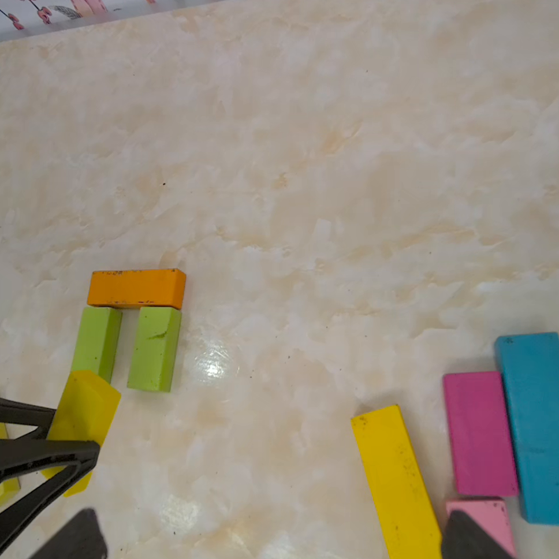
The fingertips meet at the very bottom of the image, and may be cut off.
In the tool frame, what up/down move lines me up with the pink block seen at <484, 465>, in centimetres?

7.0 cm down

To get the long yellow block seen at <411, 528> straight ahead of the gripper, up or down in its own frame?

down

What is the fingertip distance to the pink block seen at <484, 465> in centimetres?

16.0 cm

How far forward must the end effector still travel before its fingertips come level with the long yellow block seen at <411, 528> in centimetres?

8.1 cm

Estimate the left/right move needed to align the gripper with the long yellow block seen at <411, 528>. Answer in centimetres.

7.1 cm right

